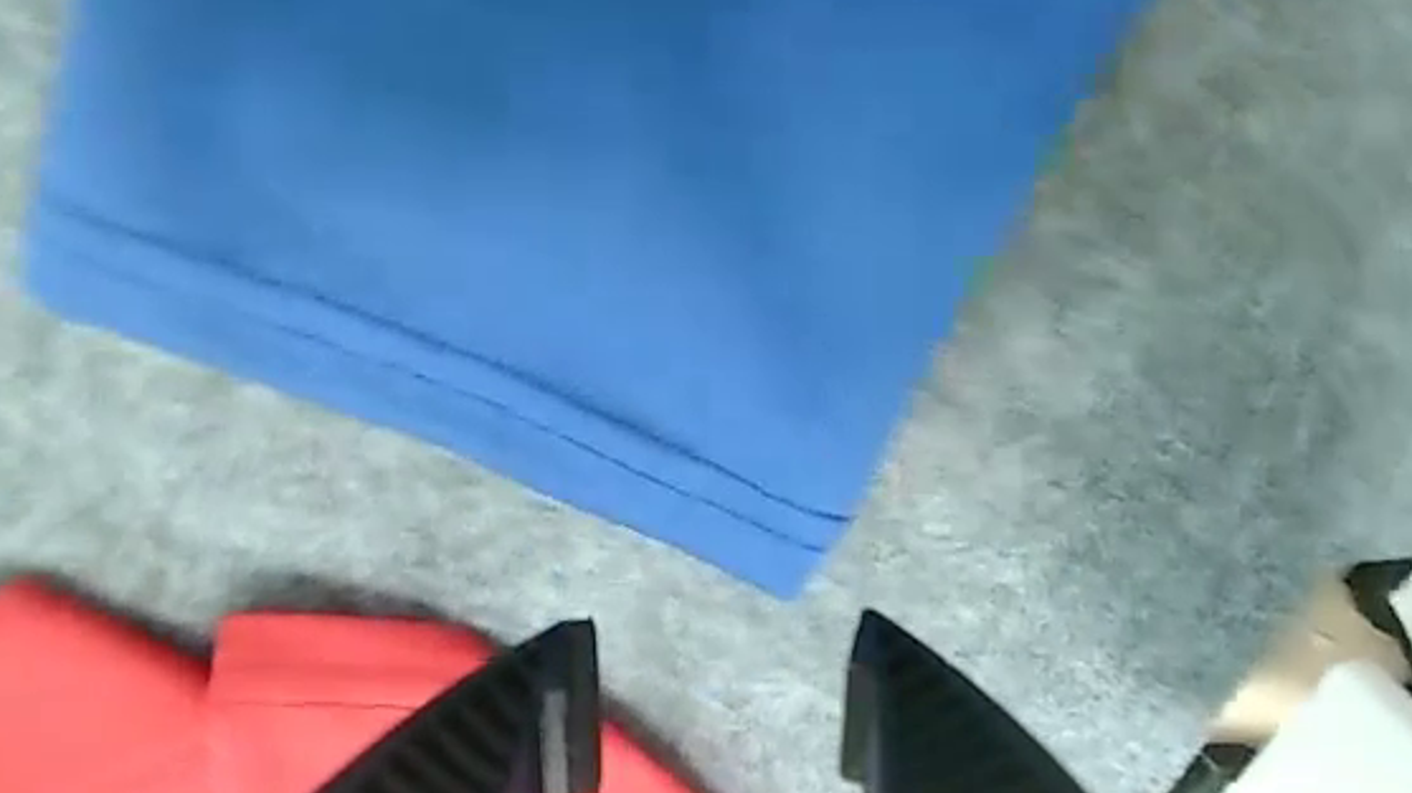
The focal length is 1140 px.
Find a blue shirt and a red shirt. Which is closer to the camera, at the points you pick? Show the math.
Blue shirt: at (596, 155), depth ~ 18.9 cm
Red shirt: at (89, 791), depth ~ 22.2 cm
Comparison: 18.9 < 22.2
Closer to the camera: blue shirt
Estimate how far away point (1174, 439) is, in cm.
20.5
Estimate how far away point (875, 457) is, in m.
0.207
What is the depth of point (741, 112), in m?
0.187
